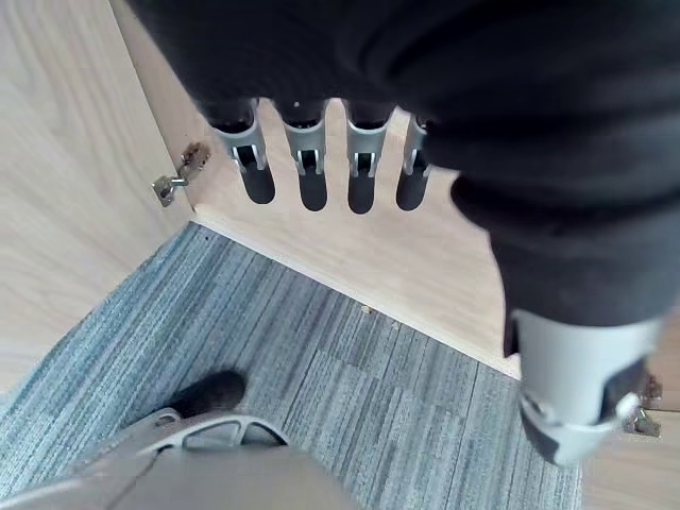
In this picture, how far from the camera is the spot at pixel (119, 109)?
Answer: Somewhere near 30.2 cm.
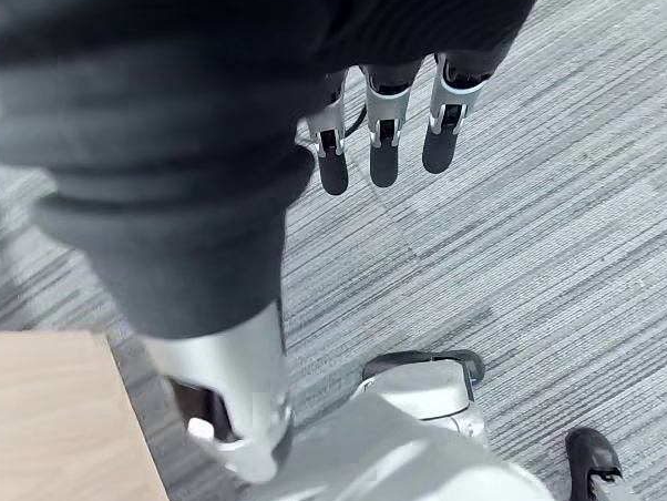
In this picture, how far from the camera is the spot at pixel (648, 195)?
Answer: Somewhere near 54.3 cm.
